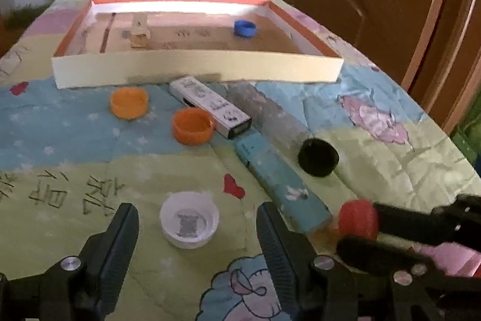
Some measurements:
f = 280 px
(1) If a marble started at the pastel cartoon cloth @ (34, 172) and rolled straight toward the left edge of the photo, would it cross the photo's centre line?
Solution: no
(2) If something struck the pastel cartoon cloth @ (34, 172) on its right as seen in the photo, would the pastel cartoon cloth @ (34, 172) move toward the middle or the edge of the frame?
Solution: the edge
